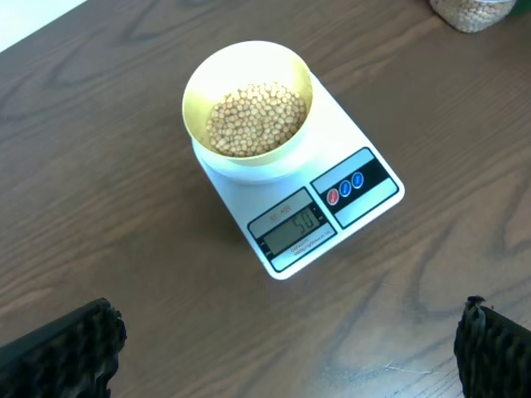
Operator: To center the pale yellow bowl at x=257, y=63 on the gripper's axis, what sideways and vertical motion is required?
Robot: Shift 0.034 m left and 0.038 m up.
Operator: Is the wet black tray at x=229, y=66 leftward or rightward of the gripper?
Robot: I can't see the wet black tray here.
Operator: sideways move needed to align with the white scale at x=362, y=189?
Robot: 0.066 m right, more or less.
